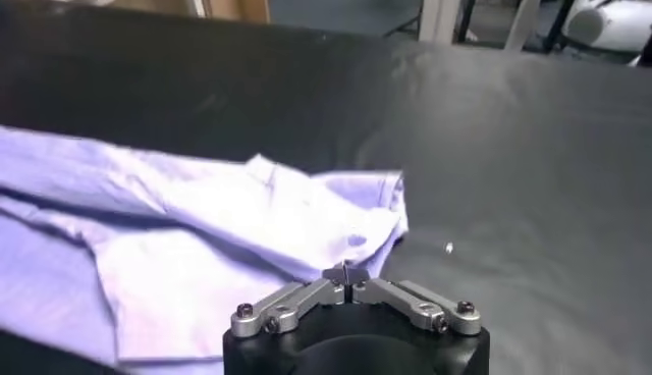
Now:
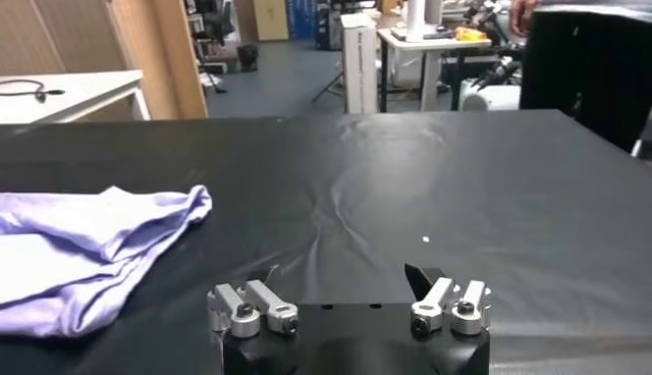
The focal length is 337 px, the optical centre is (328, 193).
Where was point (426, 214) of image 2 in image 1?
[461, 210]
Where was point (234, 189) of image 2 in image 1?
[252, 128]
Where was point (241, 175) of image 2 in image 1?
[264, 111]
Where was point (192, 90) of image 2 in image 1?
out of view
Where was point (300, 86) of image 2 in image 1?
out of view
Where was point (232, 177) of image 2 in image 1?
[254, 112]
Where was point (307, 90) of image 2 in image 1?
out of view
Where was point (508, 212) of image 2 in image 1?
[567, 229]
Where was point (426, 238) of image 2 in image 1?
[450, 245]
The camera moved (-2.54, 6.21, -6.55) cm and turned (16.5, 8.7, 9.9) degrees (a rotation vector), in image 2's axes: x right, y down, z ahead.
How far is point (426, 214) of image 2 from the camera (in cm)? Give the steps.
In image 1: (461, 210)
Lens distortion: small
Without the rotation = (461, 210) rotated by (-16.5, -8.7, -9.9) degrees = (419, 288)
Shift in y = 288 - 214 = 74 px
Pixels from centre = 288 - 193 = 95 px
Depth = (focal length × move down - pixels from centre × move ahead) / shift = (337 × 6.21 - 95 × (-6.55)) / 74 = (2092.77 - (-622.25)) / 74 = 2715.02 / 74 = 36.7 cm
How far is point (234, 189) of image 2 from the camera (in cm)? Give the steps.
In image 1: (252, 128)
Lens distortion: small
Without the rotation = (252, 128) rotated by (-16.5, -8.7, -9.9) degrees = (195, 244)
Shift in y = 244 - 189 = 55 px
Pixels from centre = 244 - 193 = 51 px
Depth = (focal length × move down - pixels from centre × move ahead) / shift = (337 × 6.21 - 51 × (-6.55)) / 55 = (2092.77 - (-334.05)) / 55 = 2426.82 / 55 = 44.1 cm
